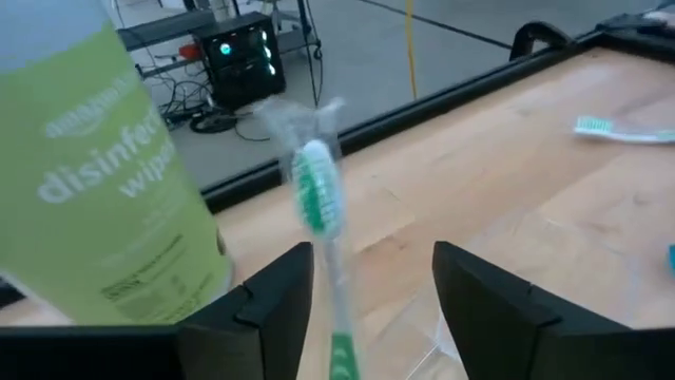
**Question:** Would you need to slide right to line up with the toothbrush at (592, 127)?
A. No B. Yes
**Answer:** B

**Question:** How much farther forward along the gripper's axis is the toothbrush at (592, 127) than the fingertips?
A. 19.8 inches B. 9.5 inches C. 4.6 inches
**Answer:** B

